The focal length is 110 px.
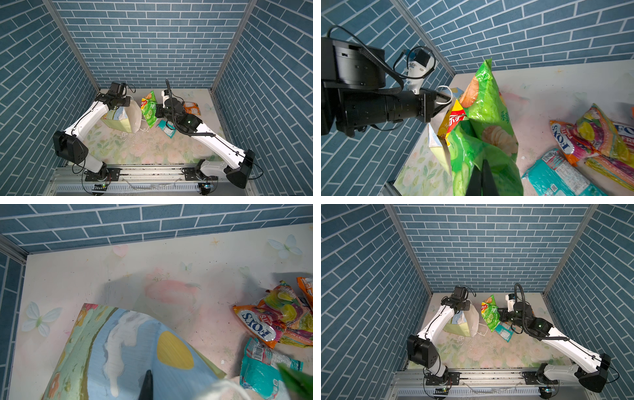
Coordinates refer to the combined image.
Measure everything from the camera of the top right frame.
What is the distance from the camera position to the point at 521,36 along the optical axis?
47.7 centimetres

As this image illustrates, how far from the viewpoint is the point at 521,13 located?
411 millimetres

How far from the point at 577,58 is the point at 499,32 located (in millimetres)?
342

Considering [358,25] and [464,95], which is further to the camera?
[358,25]

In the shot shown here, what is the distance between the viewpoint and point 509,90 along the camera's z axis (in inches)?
21.27

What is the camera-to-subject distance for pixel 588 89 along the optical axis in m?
0.392

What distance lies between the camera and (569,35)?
41.1cm

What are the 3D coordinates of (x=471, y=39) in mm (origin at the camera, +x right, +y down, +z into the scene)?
(-44, -313, 578)

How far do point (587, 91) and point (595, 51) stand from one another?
0.162 m

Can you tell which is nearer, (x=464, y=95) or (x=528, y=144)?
(x=464, y=95)

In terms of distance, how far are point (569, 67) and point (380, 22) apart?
2.855 feet

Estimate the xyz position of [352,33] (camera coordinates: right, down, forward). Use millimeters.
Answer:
(-513, -261, 445)

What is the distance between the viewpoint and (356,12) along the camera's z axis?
0.451 meters

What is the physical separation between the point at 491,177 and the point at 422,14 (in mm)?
758

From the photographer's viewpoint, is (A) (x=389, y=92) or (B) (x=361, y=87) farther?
(A) (x=389, y=92)

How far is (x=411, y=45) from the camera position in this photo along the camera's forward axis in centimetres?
62.9

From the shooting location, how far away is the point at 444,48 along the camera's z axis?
2.335ft
